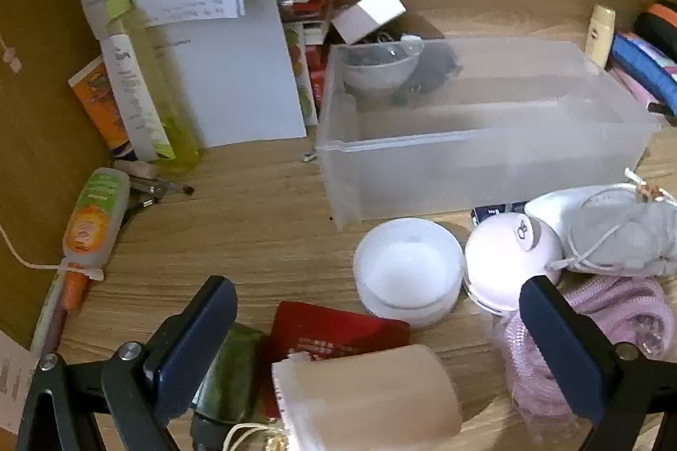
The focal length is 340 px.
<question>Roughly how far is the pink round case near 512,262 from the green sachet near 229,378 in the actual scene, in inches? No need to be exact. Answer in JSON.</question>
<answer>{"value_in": 6}</answer>
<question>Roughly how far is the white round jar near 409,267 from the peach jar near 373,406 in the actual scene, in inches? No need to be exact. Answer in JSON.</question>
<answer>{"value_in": 4}</answer>
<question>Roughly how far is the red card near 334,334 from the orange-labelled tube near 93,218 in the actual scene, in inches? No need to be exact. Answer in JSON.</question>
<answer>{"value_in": 10}</answer>
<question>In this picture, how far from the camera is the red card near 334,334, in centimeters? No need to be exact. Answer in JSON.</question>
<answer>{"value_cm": 17}</answer>
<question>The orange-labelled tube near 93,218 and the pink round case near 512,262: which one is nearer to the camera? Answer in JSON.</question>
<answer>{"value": "pink round case"}</answer>
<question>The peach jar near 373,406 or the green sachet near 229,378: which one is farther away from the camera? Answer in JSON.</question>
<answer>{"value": "green sachet"}</answer>
